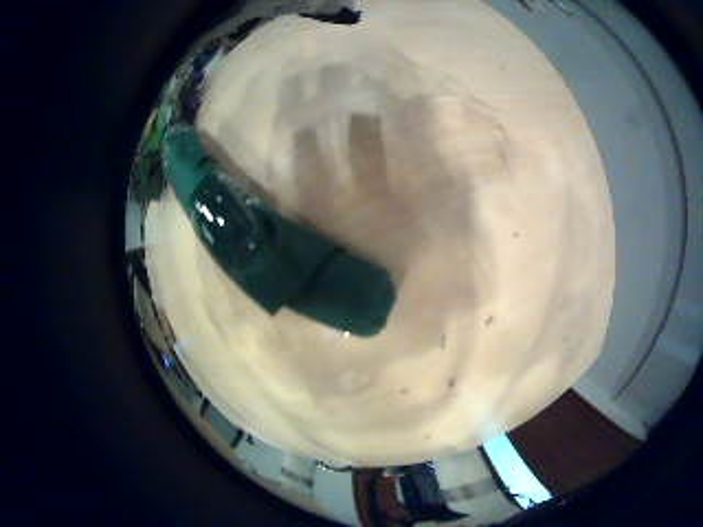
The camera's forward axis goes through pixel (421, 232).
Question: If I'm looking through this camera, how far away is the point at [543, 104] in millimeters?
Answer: Around 97 millimetres

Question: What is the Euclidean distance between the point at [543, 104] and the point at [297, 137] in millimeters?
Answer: Around 187 millimetres

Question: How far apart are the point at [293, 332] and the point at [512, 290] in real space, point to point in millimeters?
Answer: Around 147 millimetres

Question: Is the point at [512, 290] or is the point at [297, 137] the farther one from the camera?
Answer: The point at [512, 290]

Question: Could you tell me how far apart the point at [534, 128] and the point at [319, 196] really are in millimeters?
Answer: Around 152 millimetres

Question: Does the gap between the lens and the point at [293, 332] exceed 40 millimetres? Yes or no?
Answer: Yes

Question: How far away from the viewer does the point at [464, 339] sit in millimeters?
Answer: Around 95 millimetres

